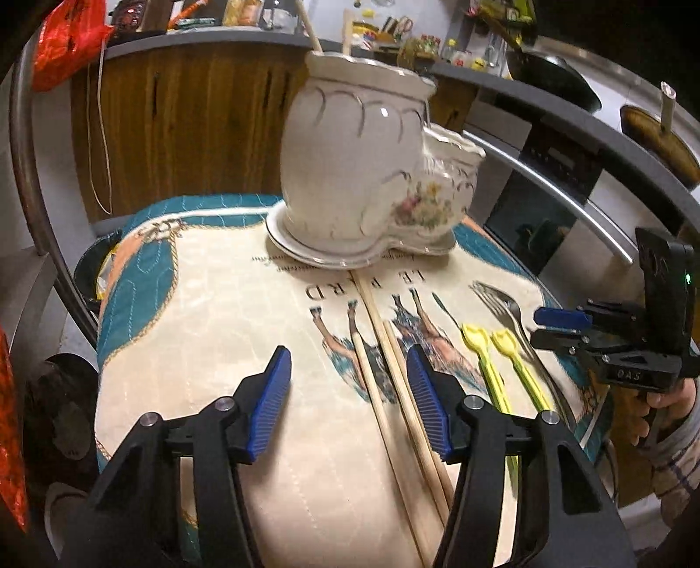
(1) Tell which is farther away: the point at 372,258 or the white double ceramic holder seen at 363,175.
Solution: point at 372,258
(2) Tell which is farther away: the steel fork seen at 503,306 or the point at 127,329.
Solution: steel fork seen at 503,306
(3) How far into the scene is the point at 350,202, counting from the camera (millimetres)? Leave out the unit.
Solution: 158
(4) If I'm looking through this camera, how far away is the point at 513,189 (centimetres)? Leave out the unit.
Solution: 50.2
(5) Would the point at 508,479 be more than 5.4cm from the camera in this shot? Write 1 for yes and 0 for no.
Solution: 1
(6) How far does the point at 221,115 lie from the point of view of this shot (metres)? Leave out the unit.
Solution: 0.727
